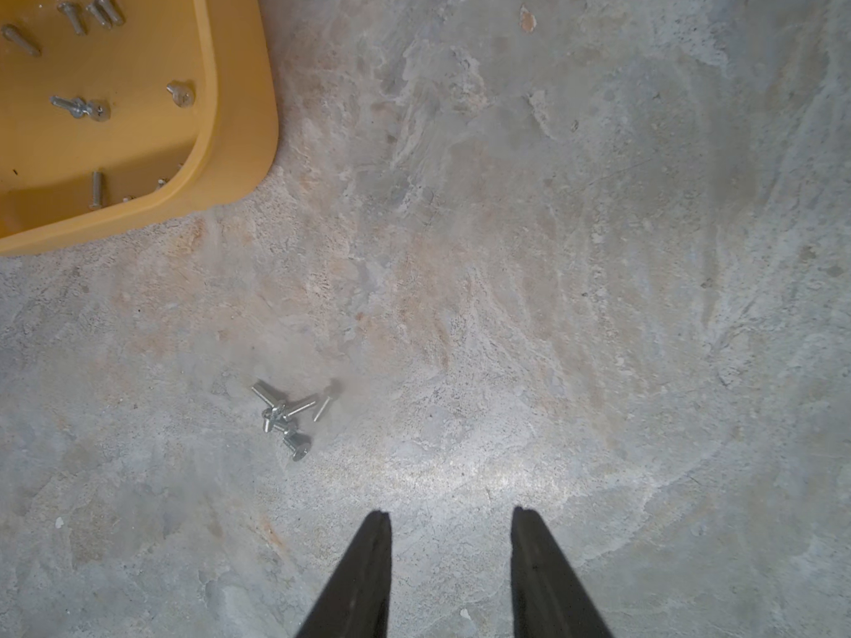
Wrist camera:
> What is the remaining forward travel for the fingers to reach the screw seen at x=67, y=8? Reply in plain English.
Moving straight along its axis, the tool tip reaches the level of the screw seen at x=67, y=8 after 24.1 centimetres.
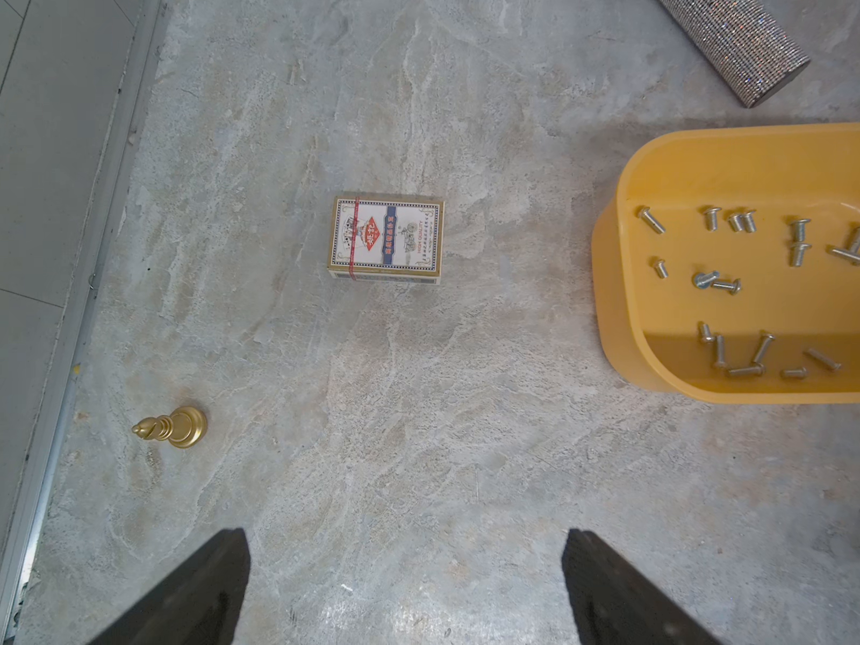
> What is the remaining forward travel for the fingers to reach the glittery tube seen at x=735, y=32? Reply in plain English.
Moving straight along its axis, the tool tip reaches the level of the glittery tube seen at x=735, y=32 after 28.5 centimetres.
